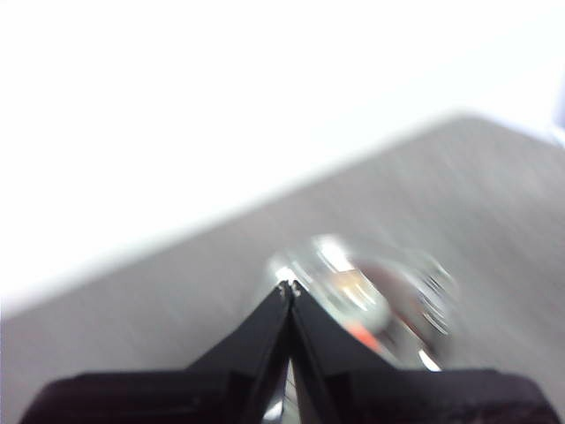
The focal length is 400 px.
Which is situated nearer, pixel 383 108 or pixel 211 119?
pixel 211 119

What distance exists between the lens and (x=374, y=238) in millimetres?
745

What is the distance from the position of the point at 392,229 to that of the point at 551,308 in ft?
0.904

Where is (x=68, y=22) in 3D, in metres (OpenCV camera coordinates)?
(-0.302, -0.260, 0.550)

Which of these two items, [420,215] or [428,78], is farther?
[428,78]

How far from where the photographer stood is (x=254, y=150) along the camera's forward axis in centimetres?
85.4

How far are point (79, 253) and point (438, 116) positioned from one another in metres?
0.901

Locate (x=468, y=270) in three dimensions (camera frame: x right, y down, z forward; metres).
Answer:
(0.299, 0.097, 0.672)

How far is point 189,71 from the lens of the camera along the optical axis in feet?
2.247

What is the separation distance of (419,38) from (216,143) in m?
0.505

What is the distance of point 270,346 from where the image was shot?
0.090 meters

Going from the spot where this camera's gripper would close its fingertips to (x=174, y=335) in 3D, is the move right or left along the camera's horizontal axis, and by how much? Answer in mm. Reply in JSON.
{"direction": "left", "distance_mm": 178}

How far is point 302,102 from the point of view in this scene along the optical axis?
845mm

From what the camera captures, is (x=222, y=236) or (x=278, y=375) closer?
(x=278, y=375)

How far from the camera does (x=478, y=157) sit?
90.8cm

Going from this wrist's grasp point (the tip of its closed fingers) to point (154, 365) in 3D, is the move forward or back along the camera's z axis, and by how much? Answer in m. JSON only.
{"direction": "forward", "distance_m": 0.459}

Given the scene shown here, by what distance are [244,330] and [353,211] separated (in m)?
0.725

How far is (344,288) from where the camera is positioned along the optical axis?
475 mm

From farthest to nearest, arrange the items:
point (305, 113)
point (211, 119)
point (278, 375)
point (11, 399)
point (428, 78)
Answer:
point (428, 78)
point (305, 113)
point (211, 119)
point (11, 399)
point (278, 375)

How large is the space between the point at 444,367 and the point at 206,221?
50.8cm

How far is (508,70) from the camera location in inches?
40.81

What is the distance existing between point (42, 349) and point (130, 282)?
0.162 m

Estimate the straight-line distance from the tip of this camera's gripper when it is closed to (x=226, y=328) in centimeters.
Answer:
52.9

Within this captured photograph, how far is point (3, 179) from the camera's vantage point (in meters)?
0.620

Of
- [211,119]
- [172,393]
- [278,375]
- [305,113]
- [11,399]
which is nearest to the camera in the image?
[172,393]

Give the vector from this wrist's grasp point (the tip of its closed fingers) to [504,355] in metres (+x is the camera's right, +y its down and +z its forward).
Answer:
(0.298, 0.171, 0.425)

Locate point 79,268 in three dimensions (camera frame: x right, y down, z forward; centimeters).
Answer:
(-39.4, 10.6, 75.8)
